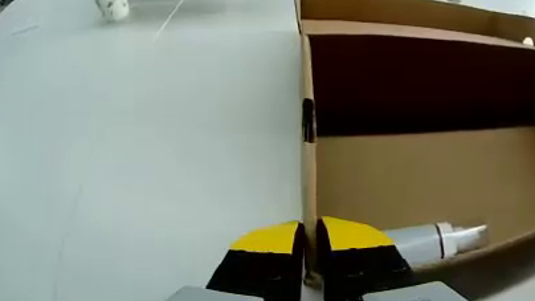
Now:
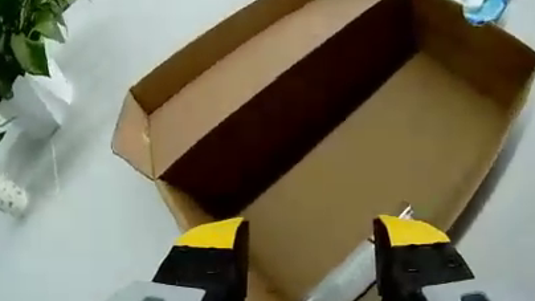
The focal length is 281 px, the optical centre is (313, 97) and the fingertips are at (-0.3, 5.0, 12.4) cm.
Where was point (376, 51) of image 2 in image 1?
[514, 92]
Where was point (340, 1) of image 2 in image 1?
[506, 41]
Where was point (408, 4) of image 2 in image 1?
out of view
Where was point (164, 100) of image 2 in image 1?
[321, 18]
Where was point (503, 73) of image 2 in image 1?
out of view
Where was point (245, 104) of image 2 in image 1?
[400, 37]
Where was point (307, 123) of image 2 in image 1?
[429, 108]
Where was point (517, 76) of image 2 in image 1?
out of view
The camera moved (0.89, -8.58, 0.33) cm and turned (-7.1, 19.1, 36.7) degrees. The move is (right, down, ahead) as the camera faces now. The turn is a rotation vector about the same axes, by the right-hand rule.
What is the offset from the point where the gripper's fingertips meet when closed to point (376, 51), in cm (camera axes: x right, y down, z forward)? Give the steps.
Same point in image 1: (514, 92)
Lens distortion: too large to triangulate
Estimated depth ≈ 27.5 cm
Right of the camera ≈ 6.4 cm
Down from the camera ≈ -4.6 cm
From the fingertips = (right, down, depth) - fingertips = (6.4, -4.6, 27.5) - (-0.3, 5.0, 12.4) = (6.7, -9.6, 15.1) cm
Between the fingers? no
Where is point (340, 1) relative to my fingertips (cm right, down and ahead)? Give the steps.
Same point in image 1: (506, 41)
Lens distortion: too large to triangulate
Estimated depth ≈ 29.3 cm
Right of the camera ≈ 3.0 cm
Down from the camera ≈ -10.4 cm
From the fingertips = (right, down, depth) - fingertips = (3.0, -10.4, 29.3) - (-0.3, 5.0, 12.4) = (3.3, -15.4, 16.9) cm
Between the fingers? no
